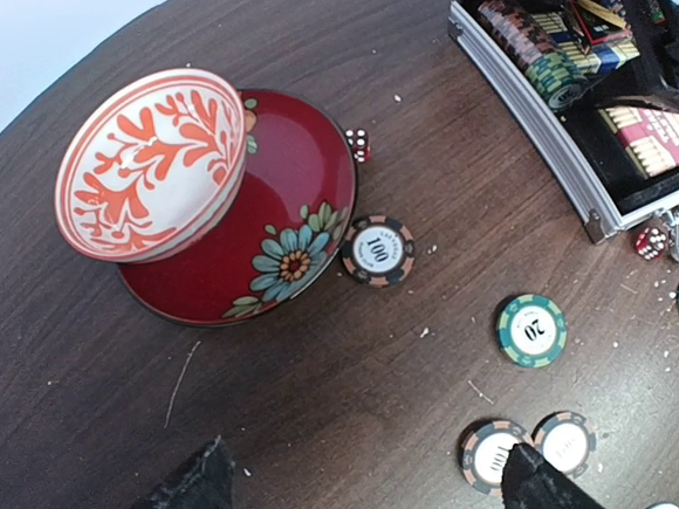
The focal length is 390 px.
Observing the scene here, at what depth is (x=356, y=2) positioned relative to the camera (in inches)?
11.89

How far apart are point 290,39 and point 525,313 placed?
0.27 m

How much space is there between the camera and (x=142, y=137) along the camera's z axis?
0.722 ft

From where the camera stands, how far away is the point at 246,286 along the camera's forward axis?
0.689ft

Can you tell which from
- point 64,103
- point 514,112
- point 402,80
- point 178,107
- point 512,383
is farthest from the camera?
point 64,103

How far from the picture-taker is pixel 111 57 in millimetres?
314

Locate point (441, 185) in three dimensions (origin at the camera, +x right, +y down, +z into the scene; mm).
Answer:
(62, -42, 231)

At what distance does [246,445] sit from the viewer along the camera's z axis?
18.8cm

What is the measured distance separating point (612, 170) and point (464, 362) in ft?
0.54

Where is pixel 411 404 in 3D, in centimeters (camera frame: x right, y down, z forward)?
(3.6, 7.7, 18.9)

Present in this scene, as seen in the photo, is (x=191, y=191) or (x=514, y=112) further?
(x=514, y=112)

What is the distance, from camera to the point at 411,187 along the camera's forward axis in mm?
232

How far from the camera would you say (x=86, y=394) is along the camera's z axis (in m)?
0.20

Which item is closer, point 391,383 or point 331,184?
point 391,383

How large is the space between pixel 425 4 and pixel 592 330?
0.29m

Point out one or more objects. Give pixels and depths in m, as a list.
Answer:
- chip (378, 250): 0.213 m
- open case (528, 122): 0.231 m
- loose chips (530, 330): 0.190 m
- red-white bowl (150, 165): 0.226 m

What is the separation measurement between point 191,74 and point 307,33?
13.7cm

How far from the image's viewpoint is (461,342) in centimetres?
19.8
